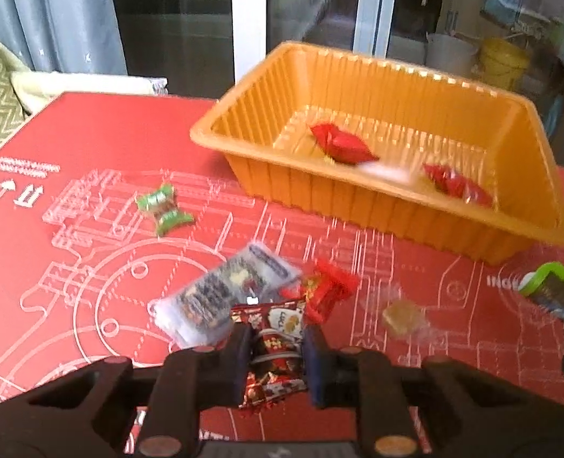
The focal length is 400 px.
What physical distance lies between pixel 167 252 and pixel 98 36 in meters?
0.903

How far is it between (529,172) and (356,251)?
170 millimetres

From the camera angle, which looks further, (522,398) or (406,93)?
(406,93)

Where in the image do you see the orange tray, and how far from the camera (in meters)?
[376, 209], 0.275 meters

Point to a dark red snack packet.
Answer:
[272, 352]

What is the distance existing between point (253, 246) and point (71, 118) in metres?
0.298

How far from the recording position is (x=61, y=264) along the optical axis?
264mm

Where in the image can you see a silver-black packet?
(225, 295)

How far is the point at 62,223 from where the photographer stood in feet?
0.959

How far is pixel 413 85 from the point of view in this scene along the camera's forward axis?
14.66 inches

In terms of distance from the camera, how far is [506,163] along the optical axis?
1.124ft

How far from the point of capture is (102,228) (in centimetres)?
29.0

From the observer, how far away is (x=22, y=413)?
61 millimetres

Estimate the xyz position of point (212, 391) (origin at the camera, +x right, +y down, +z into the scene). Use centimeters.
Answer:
(-1.7, 4.1, 9.4)

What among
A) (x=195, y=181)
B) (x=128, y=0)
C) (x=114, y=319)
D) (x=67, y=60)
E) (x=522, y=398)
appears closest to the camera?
(x=522, y=398)

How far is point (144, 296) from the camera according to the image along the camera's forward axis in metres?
0.252

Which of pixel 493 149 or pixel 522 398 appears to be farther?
pixel 493 149

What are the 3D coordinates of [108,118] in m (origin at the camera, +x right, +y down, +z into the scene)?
(-0.191, -0.122, 0.402)

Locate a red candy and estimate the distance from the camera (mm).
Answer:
[328, 290], 239 mm

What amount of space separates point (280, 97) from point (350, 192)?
0.162 m

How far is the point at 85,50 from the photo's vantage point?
88.9 cm

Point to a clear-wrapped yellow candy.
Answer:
[403,317]
